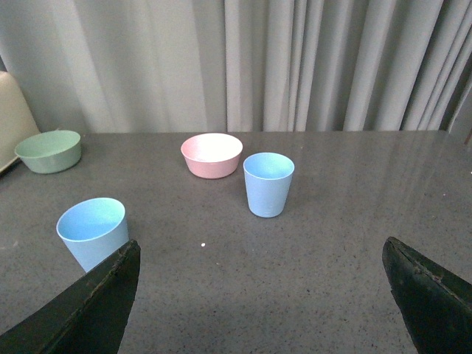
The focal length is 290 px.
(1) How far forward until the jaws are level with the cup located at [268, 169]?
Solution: 0.353 m
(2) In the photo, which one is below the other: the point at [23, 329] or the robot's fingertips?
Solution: the point at [23, 329]
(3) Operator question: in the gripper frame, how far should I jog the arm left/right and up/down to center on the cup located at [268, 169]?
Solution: 0.043 m to the right, 0.158 m down
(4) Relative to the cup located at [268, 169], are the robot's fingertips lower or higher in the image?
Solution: lower
